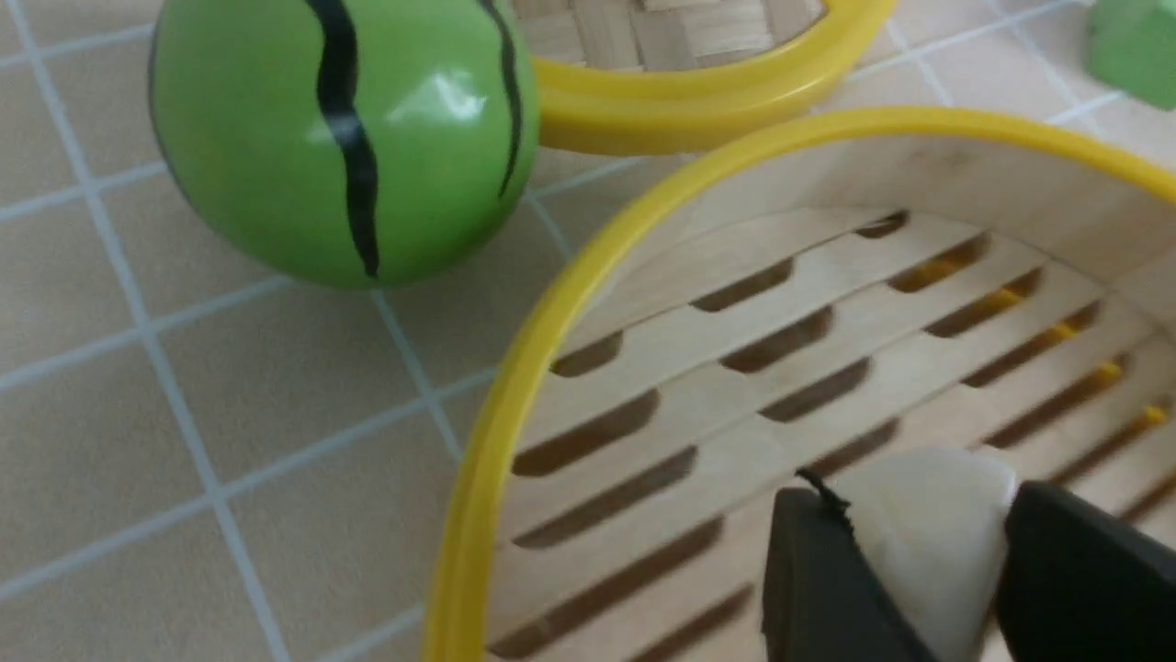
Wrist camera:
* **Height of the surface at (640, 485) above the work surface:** 25 mm.
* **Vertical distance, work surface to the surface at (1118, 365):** 31 mm.
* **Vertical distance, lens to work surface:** 189 mm.
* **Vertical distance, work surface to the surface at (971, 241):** 32 mm.
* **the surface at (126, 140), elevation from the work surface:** 0 mm.
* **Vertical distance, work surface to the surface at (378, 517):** 0 mm.
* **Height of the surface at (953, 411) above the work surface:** 30 mm.
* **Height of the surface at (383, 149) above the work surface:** 63 mm.
